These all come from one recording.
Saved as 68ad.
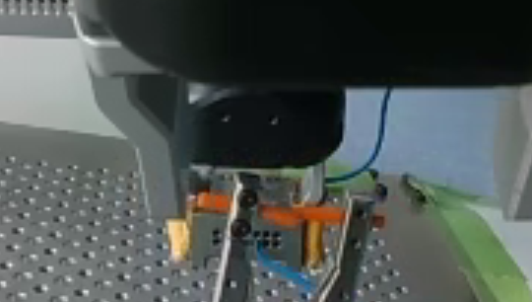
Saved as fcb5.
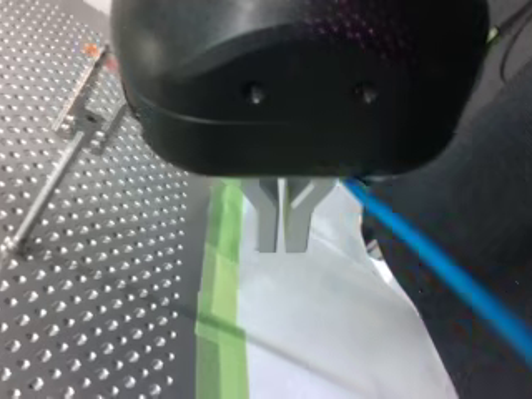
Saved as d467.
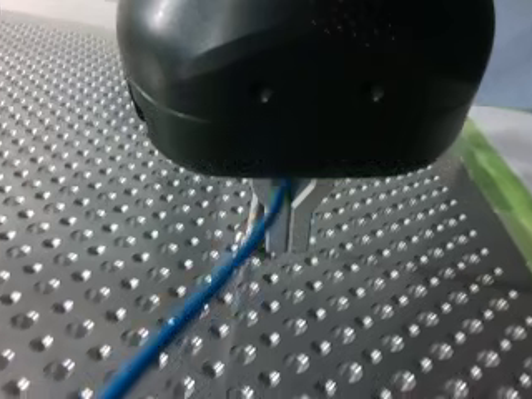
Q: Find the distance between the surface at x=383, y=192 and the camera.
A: About 34.0 cm
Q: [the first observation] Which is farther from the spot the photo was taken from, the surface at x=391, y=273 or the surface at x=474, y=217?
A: The surface at x=474, y=217
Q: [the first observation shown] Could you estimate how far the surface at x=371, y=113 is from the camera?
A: About 81.6 cm
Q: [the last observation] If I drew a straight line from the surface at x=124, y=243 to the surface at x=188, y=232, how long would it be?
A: About 3.4 cm
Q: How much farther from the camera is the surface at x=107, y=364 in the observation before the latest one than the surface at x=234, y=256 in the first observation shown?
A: 14.8 cm
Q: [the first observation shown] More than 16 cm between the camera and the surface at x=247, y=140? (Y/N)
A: Y
